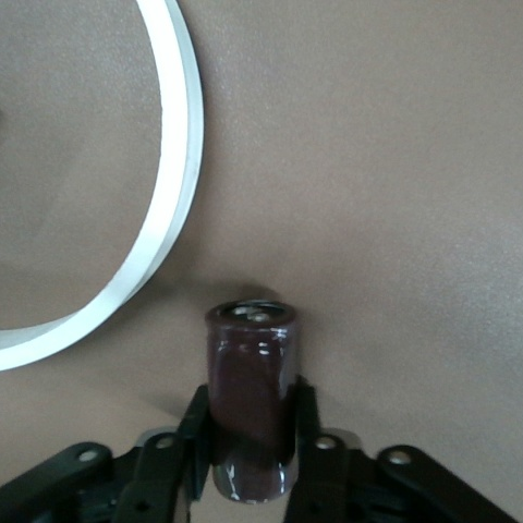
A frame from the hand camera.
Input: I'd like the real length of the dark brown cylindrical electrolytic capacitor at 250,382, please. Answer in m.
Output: 0.065 meters.
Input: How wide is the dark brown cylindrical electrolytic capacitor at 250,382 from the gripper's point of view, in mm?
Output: 27 millimeters.
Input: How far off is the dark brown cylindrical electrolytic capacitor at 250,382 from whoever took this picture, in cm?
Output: 12.9 centimeters.
